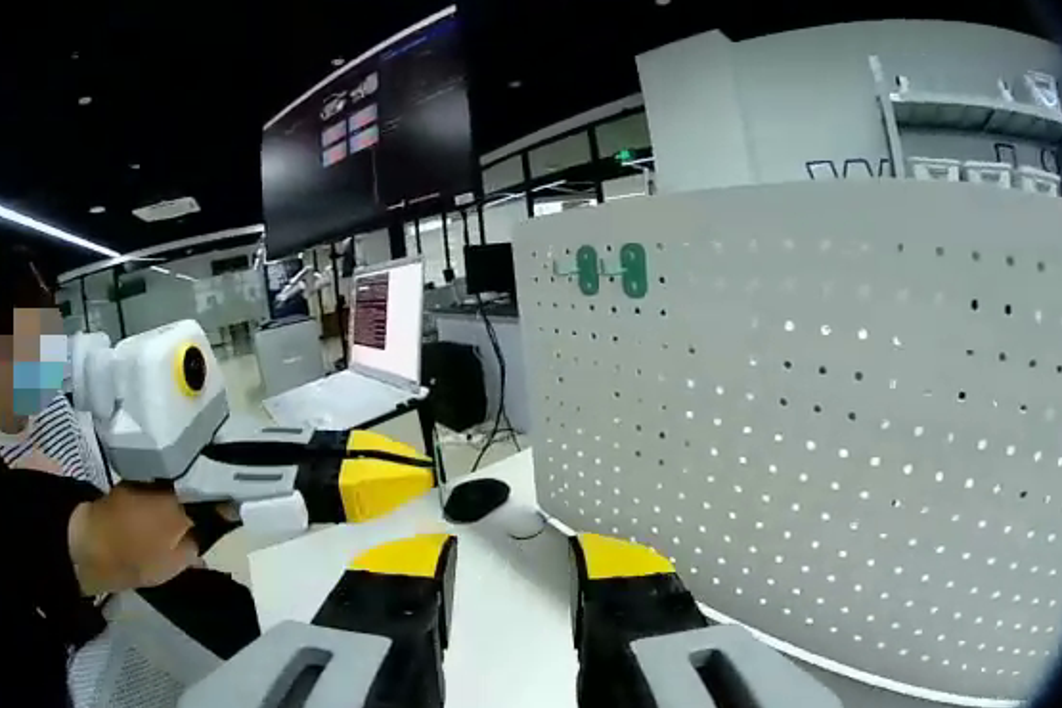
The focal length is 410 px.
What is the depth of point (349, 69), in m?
0.604
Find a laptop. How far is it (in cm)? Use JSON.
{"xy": [381, 381], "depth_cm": 81.7}
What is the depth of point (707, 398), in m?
0.272
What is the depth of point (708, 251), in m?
0.248
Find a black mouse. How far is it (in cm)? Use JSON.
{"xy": [473, 498], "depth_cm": 54.6}
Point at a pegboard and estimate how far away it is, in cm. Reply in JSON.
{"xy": [831, 412], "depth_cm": 18.8}
